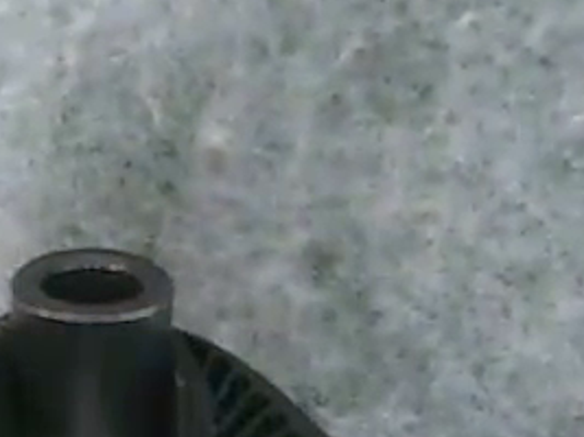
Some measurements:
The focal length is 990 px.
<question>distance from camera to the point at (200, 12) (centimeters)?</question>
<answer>13.5 centimetres.</answer>
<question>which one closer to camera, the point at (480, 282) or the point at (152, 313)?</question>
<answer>The point at (152, 313).</answer>
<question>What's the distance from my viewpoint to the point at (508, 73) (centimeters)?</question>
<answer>14.4 centimetres.</answer>
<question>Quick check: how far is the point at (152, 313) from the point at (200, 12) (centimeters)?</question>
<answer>4.4 centimetres.</answer>
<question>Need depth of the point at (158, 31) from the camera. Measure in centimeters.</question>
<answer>13.4 centimetres.</answer>
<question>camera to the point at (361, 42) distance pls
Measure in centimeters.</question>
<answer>13.9 centimetres.</answer>
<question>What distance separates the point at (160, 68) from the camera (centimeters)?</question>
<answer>13.5 centimetres.</answer>
